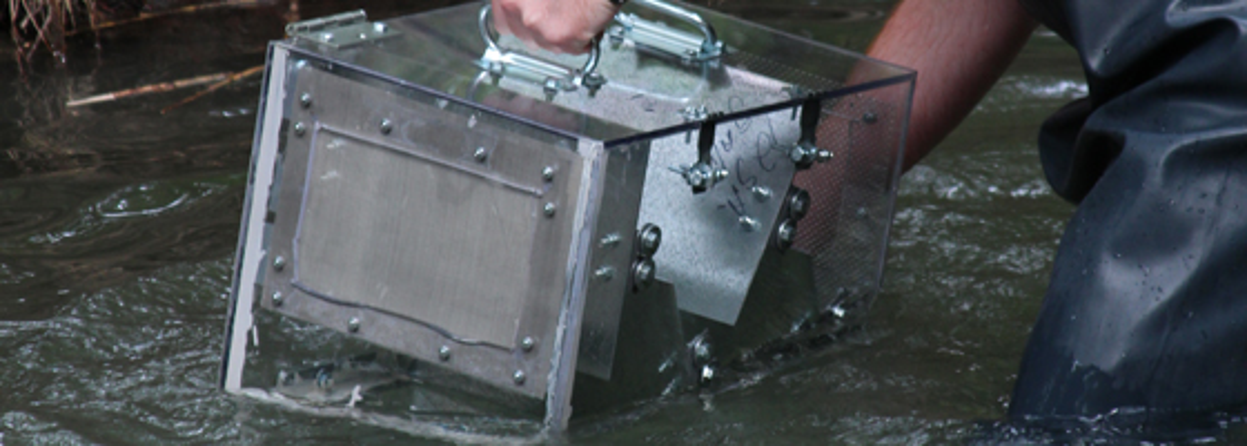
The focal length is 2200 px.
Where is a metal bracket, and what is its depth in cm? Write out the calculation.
Position in the image: (339, 30)
Edge pixels: (286, 30), (393, 30)
Size in the image = 393 - 286 = 107 px
Physical size ≈ 8.3 cm
Depth = focal length * physical size / size in the image = 2200 * 8.3 / 107 = 170.7 cm
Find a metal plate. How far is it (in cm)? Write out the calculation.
Position in the image: (426, 228)
Edge pixels: (288, 130), (560, 317)
Size in the image = sqrt((560 - 288)^2 + (317 - 130)^2) = 330 px
Physical size ≈ 24.6 cm
Depth = focal length * physical size / size in the image = 2200 * 24.6 / 330 = 164.0 cm
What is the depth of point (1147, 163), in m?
1.567
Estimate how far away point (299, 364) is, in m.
1.733
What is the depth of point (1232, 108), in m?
1.560
